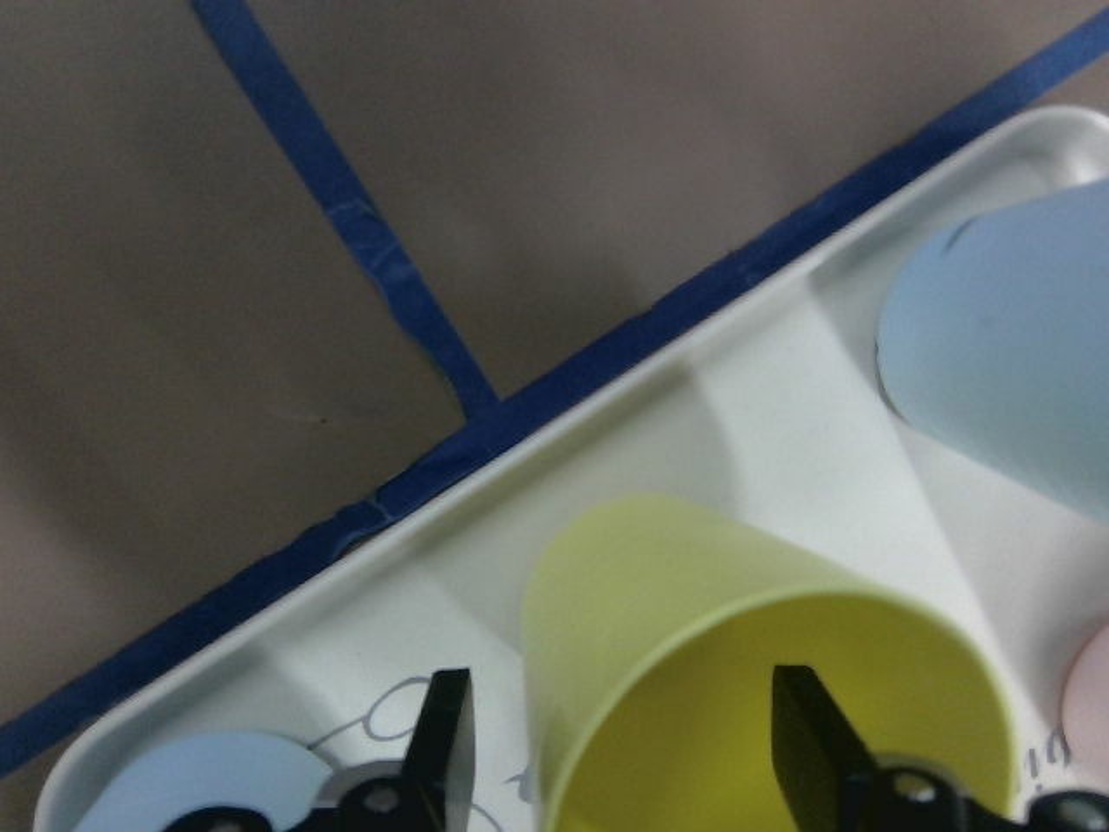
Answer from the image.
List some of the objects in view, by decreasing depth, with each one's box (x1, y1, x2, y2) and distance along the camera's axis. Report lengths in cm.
white tray: [35, 107, 1109, 832]; 20.4 cm
blue cup: [877, 180, 1109, 522]; 16.4 cm

